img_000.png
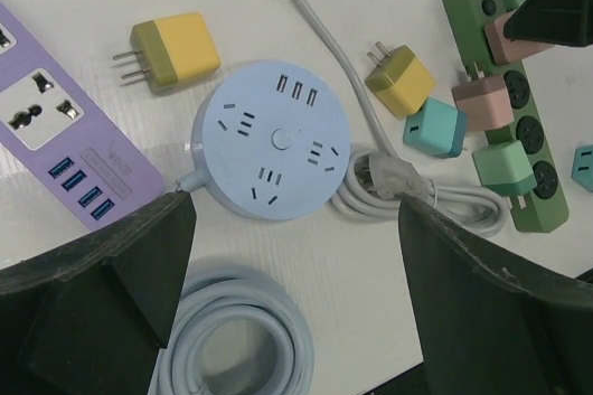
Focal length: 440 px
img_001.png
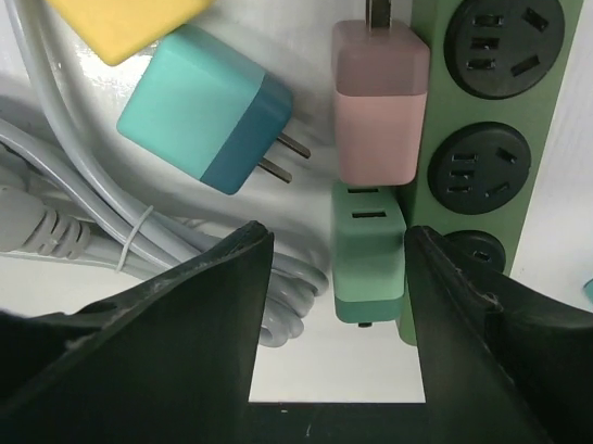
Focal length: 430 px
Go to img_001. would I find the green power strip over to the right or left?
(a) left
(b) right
b
